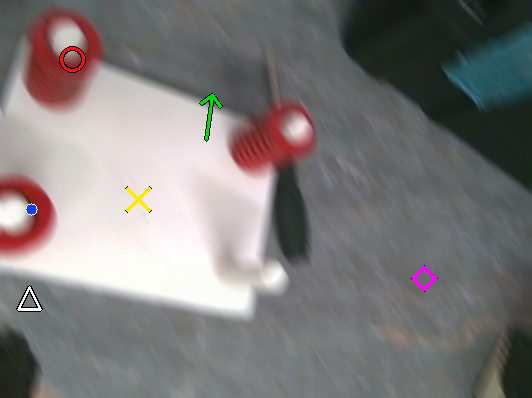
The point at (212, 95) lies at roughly 328mm from the camera.
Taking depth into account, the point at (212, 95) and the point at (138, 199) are 91mm apart.
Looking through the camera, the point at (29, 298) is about 257mm away.
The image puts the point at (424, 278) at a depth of 383mm.
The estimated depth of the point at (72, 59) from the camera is 231mm.
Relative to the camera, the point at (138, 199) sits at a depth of 282mm.
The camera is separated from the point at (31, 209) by 207mm.
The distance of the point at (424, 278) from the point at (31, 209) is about 289mm.
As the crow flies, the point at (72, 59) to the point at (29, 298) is 125mm.
